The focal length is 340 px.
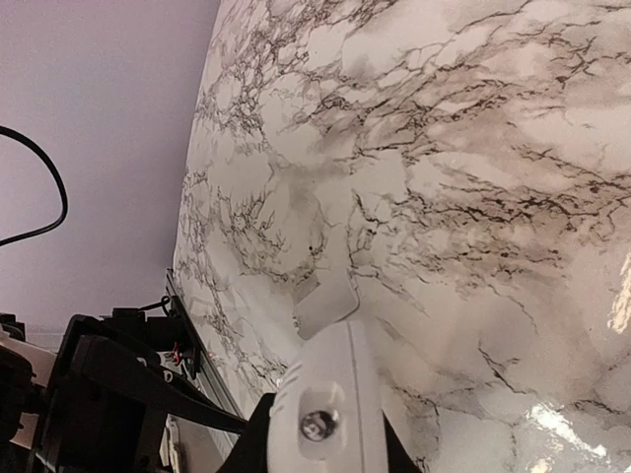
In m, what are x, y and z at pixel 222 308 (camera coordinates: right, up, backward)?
(-0.102, -0.090, -0.393)

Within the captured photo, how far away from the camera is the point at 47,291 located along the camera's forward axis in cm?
59.2

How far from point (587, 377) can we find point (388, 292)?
10.8 cm

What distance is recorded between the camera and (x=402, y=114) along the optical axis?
171mm

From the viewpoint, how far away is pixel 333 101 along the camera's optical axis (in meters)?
0.224

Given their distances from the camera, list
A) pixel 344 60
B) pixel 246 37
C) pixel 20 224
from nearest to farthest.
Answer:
pixel 344 60 < pixel 246 37 < pixel 20 224

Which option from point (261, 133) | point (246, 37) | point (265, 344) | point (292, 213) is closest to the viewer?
point (292, 213)

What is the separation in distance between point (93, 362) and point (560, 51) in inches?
9.19

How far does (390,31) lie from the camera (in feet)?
0.582

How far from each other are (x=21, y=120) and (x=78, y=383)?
663mm

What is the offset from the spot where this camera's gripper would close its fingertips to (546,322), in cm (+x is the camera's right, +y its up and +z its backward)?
(8.6, 1.8, -0.8)

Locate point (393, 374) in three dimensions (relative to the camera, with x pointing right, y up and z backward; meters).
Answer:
(0.046, -0.074, -0.165)

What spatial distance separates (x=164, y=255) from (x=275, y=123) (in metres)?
0.525

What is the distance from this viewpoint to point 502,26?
11.6 cm

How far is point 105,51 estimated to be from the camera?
542 mm

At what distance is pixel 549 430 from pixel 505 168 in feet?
0.348

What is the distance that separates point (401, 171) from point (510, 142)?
0.204 ft

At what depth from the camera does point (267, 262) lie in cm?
29.4

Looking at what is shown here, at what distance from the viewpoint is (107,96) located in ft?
1.858

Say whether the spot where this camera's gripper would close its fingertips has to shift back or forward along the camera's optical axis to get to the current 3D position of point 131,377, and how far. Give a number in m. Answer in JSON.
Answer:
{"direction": "forward", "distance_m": 0.026}

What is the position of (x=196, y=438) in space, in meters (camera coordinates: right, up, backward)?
(-0.197, -0.363, -0.508)

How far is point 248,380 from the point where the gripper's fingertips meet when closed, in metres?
0.251

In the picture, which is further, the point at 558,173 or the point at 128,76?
the point at 128,76

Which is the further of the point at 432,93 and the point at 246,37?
the point at 246,37

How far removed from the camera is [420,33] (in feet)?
0.520

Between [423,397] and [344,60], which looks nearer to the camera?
[423,397]

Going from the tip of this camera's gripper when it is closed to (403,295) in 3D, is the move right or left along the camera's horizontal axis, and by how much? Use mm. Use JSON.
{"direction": "right", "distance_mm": 46}
